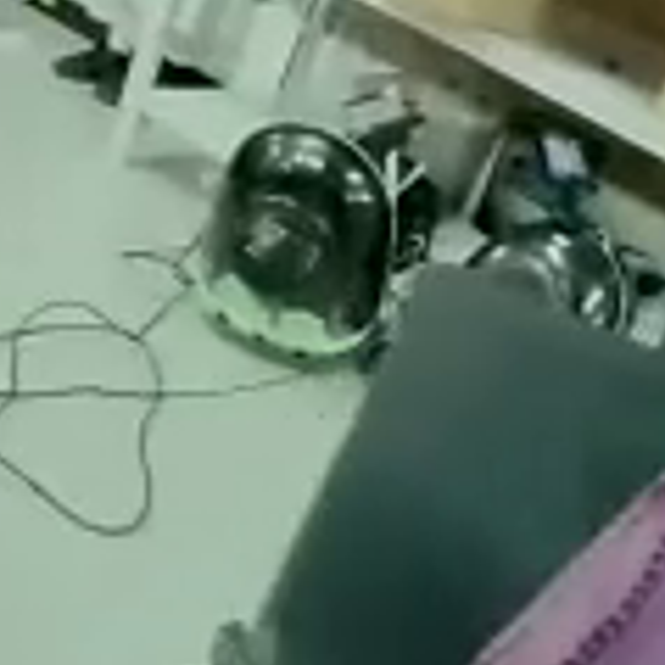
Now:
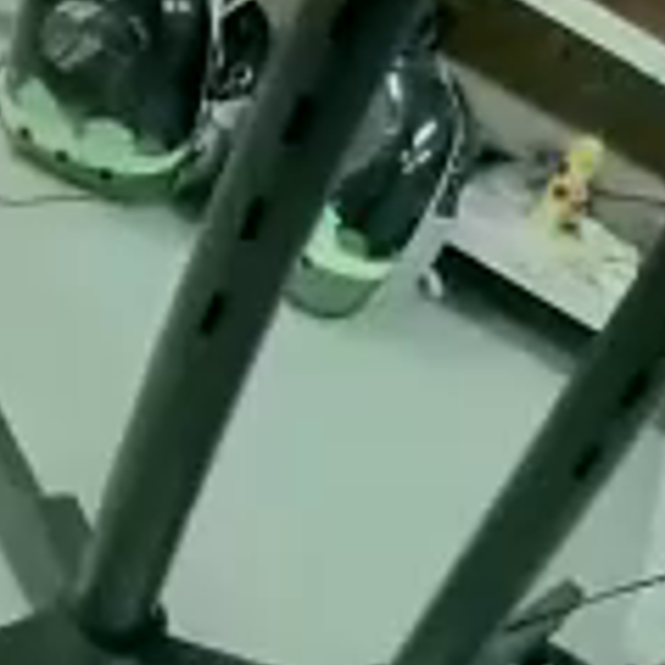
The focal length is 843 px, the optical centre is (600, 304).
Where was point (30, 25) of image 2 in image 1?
[224, 225]
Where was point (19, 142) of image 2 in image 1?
[217, 324]
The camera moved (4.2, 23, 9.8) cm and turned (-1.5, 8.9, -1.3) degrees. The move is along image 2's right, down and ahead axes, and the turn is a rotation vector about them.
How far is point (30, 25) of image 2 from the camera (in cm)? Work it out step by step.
Match in image 1: (224, 225)
Lens distortion: too large to triangulate
Estimated depth ≈ 103.1 cm
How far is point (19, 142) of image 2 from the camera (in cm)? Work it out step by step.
Match in image 1: (217, 324)
Lens distortion: too large to triangulate
Estimated depth ≈ 113.9 cm
